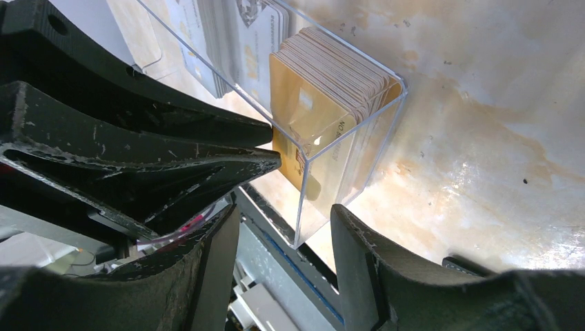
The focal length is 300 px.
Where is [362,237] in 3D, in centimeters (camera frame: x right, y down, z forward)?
(2.3, 2.3, 9.8)

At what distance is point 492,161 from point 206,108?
5.14 inches

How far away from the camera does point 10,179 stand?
0.090 meters

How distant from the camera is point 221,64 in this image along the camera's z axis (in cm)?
21.2

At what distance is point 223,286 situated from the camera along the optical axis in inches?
4.43

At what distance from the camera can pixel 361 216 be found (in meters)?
0.220

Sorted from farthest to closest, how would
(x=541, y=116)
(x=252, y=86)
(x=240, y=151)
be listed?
1. (x=252, y=86)
2. (x=240, y=151)
3. (x=541, y=116)

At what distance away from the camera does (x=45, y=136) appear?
85mm

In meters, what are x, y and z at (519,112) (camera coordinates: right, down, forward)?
(0.078, -0.019, 0.101)

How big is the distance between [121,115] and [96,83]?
0.016 metres

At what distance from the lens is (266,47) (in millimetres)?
185

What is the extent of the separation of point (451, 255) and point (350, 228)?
0.306 ft

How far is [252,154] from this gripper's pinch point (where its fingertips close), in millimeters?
33

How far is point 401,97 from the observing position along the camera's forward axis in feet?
0.426

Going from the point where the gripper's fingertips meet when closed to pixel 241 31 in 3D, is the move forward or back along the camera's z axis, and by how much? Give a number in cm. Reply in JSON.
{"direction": "forward", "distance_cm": 4.8}

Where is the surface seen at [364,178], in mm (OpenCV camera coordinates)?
(44, 6, 182)

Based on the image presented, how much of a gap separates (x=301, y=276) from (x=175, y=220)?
1.014ft

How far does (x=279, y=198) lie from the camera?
348 mm

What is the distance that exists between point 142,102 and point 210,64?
0.093 m

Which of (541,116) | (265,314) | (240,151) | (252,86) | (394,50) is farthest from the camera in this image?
(265,314)

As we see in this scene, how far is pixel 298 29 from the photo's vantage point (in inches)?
6.42

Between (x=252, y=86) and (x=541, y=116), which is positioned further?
(x=252, y=86)

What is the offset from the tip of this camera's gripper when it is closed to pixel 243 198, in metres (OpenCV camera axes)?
(-0.073, 0.027, 0.315)

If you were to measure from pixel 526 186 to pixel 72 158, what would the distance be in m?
0.159

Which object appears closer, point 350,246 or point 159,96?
point 350,246

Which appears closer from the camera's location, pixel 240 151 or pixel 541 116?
pixel 541 116

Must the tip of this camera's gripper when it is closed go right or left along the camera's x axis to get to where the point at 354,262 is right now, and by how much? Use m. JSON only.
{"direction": "right", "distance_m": 0.024}
